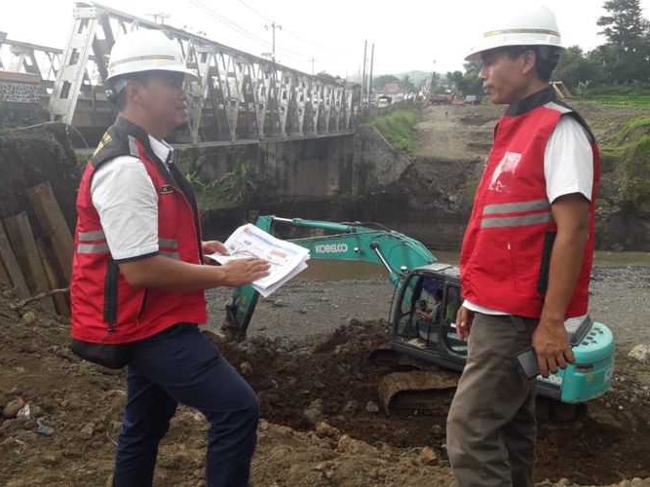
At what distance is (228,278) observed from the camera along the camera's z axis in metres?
2.15

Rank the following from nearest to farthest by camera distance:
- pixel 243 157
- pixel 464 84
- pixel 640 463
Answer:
pixel 640 463 → pixel 243 157 → pixel 464 84

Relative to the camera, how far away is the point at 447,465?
17.3 feet

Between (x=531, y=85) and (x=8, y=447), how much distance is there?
3.13 meters

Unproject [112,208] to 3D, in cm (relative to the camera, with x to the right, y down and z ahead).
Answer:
(-70, -11, 190)

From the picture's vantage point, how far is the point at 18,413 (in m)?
3.40

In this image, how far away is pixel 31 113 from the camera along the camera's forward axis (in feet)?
24.7

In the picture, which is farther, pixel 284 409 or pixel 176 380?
pixel 284 409

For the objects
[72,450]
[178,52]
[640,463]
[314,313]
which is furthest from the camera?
[314,313]

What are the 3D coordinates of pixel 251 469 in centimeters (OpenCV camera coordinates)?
(-42, 129, 328)

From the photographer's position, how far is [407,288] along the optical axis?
6.95 meters

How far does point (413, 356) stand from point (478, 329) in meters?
4.68

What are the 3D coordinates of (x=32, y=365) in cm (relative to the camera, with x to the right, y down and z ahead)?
(-204, 85, 401)

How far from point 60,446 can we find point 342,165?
934 inches

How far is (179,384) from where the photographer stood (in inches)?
81.4

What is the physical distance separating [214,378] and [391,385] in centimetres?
484

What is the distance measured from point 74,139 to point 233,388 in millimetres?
7039

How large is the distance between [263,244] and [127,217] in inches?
33.1

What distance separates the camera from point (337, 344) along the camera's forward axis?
894 cm

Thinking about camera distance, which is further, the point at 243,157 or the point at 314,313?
the point at 243,157

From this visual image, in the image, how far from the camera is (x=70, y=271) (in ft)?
22.3

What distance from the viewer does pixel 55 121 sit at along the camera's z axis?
7.57 meters

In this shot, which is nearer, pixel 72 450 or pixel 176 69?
pixel 176 69
